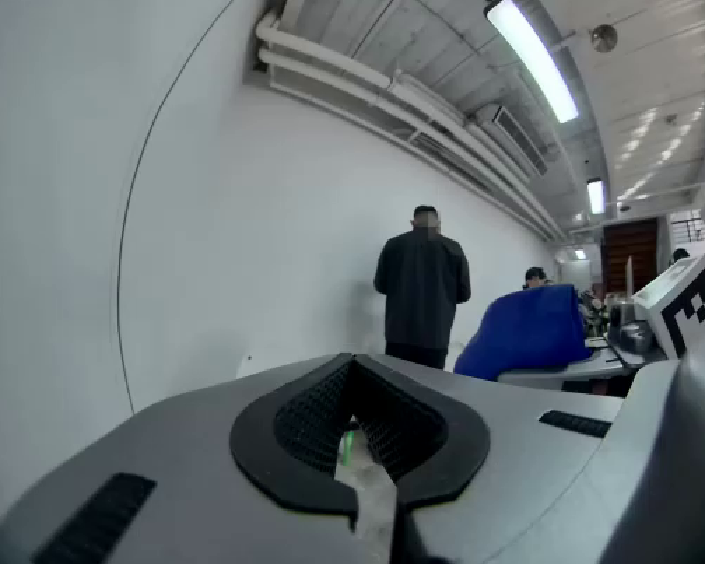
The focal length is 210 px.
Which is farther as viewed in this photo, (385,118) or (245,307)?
(385,118)

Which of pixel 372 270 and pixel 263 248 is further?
pixel 372 270

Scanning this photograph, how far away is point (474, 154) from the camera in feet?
5.716

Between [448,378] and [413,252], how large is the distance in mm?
1139

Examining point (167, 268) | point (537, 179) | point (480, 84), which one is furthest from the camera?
point (537, 179)

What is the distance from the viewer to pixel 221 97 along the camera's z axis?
794 millimetres

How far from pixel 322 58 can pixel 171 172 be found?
1.145 meters

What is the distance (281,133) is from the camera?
4.007 ft

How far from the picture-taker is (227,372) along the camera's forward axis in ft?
3.788

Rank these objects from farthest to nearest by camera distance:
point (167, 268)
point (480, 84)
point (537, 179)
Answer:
point (537, 179) → point (480, 84) → point (167, 268)

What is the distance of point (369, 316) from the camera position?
63.76 inches

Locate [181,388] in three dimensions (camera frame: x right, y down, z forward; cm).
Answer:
(-101.6, 67.7, 101.9)

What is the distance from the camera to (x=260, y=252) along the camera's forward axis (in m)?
1.227

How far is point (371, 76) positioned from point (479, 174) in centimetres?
178.4

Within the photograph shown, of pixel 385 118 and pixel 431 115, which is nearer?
pixel 431 115

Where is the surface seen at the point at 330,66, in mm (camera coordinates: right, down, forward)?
(-160, -1664, 1141)

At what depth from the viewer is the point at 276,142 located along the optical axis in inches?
47.69

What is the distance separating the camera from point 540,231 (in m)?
3.308

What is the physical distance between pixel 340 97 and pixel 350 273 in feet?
4.796

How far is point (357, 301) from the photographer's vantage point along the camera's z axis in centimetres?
156.2

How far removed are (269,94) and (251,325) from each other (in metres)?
1.660

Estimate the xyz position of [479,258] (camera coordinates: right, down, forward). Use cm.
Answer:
(152.7, -25.5, 233.2)

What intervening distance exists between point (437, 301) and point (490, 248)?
1989 millimetres
